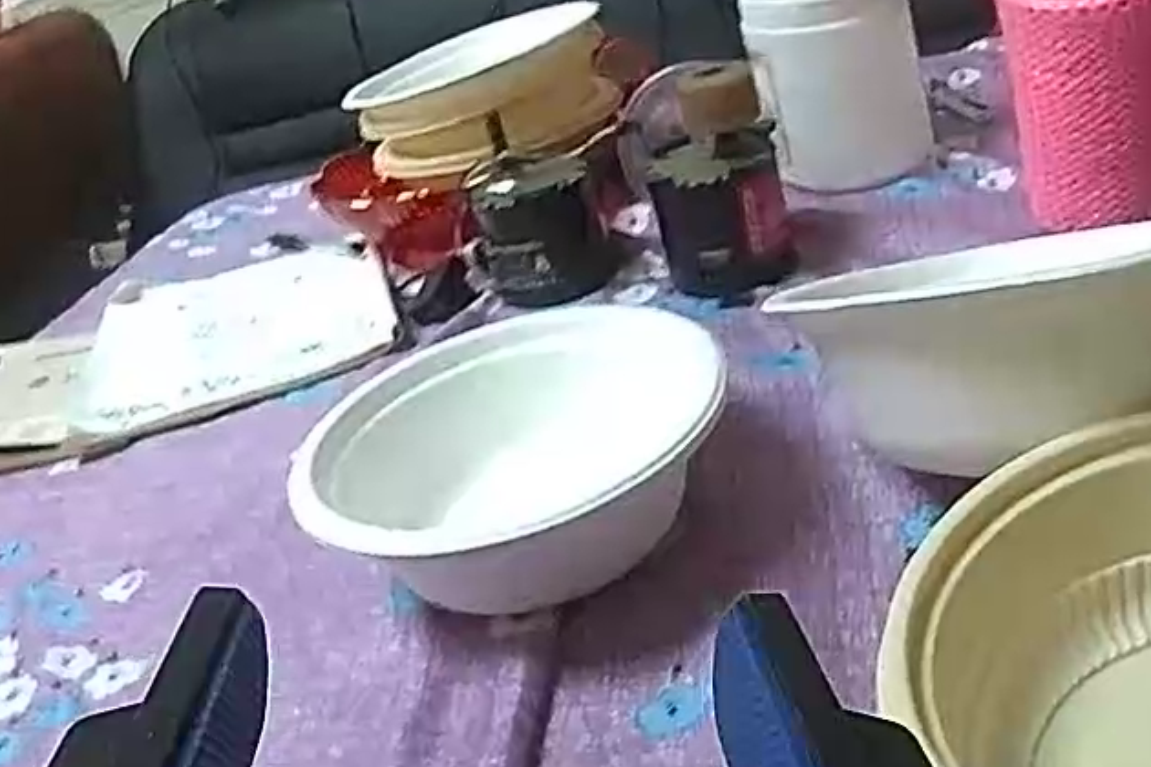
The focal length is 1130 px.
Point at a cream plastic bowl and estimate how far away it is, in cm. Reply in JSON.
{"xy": [514, 464], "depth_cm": 35.7}
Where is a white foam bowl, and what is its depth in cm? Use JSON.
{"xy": [971, 357], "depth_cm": 24.4}
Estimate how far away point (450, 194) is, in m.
0.556
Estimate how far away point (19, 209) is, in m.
1.575
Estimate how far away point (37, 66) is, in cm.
165.1
